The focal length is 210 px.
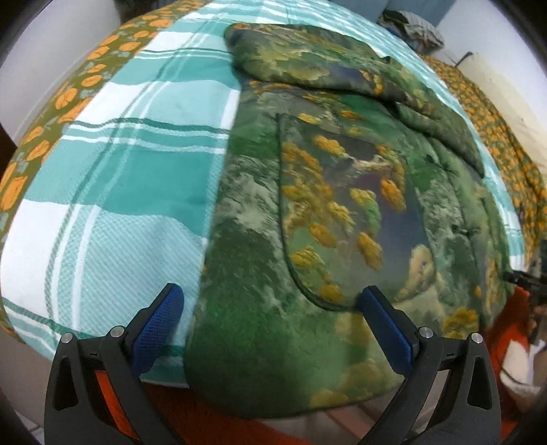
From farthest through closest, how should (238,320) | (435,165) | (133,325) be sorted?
1. (435,165)
2. (238,320)
3. (133,325)

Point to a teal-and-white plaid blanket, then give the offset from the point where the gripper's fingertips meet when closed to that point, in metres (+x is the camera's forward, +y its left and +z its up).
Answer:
(130, 178), offset (-0.020, 0.091, 0.066)

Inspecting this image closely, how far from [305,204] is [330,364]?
9.0 centimetres

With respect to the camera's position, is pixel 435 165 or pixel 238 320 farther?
pixel 435 165

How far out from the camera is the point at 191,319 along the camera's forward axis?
0.090m

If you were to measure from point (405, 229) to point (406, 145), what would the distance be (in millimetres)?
114

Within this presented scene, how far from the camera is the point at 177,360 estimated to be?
79mm

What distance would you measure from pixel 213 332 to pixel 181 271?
0.035 metres

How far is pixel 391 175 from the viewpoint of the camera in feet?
0.502

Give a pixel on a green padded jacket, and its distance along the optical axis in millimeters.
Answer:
(342, 212), 126 millimeters

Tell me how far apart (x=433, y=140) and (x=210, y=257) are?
0.321 meters

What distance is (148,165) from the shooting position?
4.61 inches

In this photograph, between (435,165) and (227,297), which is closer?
(227,297)

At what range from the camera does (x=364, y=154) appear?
154 millimetres

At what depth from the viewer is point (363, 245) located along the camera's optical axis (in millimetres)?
120

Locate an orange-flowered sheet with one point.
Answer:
[44, 137]

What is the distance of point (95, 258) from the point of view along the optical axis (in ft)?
0.279

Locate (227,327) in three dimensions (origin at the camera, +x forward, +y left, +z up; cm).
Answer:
(8.9, 2.1, -4.7)

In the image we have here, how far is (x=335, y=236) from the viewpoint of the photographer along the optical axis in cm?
11.8

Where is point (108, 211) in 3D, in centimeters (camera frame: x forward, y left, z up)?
(9.8, 9.8, 0.9)
